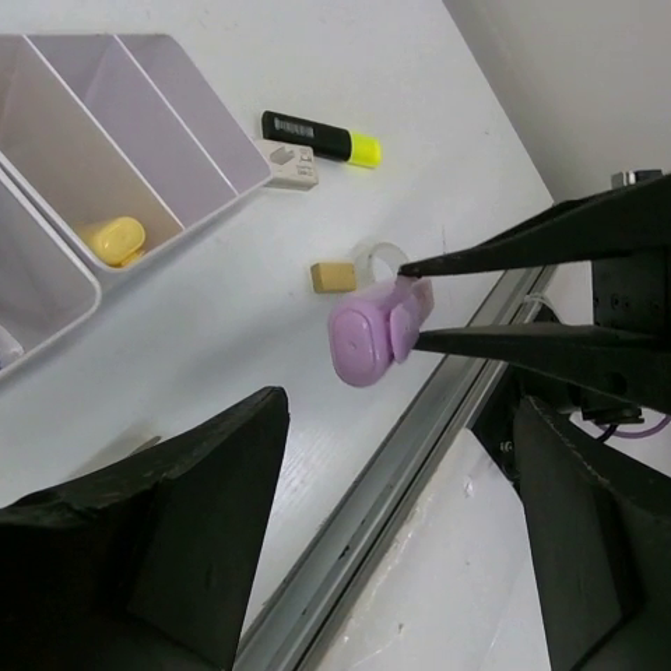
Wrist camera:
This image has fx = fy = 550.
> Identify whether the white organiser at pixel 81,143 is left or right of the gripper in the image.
left
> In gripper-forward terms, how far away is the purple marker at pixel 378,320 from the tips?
0.009 m
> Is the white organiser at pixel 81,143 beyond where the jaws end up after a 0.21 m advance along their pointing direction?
no
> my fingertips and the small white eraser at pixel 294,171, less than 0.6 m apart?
yes
